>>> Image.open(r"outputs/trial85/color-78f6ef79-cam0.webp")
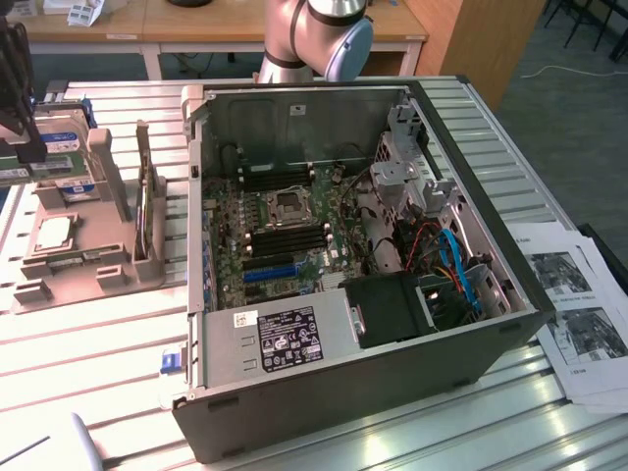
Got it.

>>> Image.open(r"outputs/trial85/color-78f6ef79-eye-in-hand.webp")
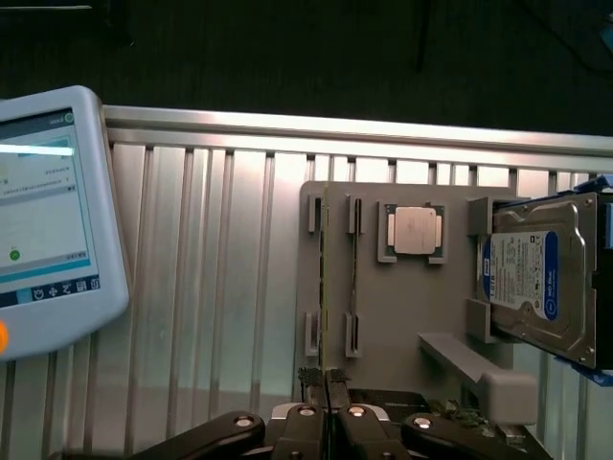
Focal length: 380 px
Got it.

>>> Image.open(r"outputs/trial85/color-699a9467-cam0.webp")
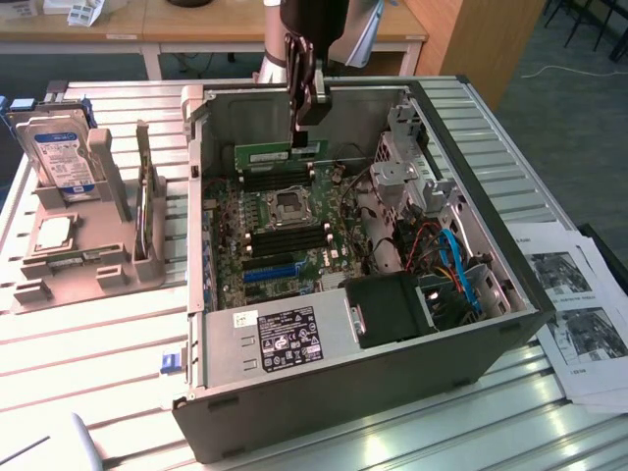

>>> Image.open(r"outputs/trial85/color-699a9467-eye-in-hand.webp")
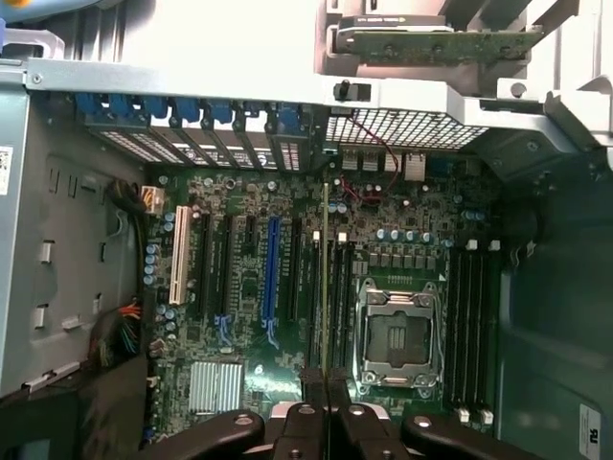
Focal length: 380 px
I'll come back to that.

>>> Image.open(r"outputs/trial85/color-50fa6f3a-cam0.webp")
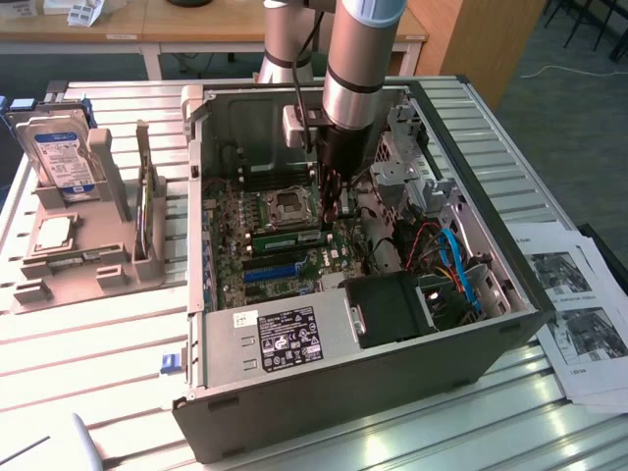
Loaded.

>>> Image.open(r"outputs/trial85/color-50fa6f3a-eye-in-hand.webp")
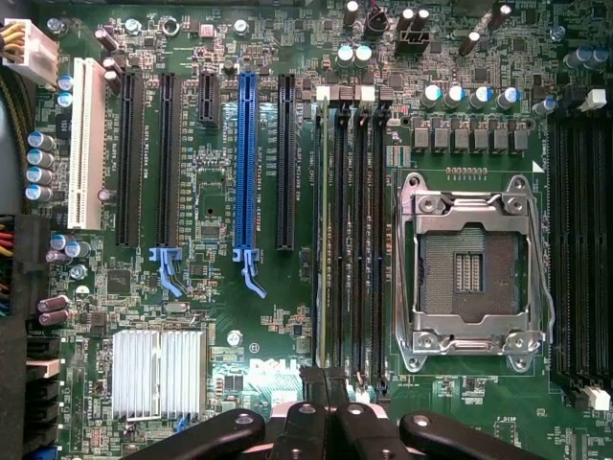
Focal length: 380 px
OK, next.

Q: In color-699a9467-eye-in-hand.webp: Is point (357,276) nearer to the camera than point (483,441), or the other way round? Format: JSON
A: {"value": "point (483,441)"}
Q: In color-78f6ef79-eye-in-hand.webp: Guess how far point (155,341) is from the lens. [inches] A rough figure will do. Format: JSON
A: {"value_in": 14}
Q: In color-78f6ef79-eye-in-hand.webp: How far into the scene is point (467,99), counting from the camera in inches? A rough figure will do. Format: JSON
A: {"value_in": 48}
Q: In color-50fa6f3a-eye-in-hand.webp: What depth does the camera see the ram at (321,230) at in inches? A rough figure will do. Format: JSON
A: {"value_in": 8}
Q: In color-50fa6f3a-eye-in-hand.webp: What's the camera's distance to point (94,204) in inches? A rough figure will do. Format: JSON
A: {"value_in": 8}
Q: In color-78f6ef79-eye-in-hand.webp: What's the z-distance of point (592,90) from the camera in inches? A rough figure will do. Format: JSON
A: {"value_in": 49}
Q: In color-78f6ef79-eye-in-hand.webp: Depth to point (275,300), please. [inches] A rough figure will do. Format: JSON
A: {"value_in": 14}
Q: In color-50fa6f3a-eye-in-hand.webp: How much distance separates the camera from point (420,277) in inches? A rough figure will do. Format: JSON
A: {"value_in": 8}
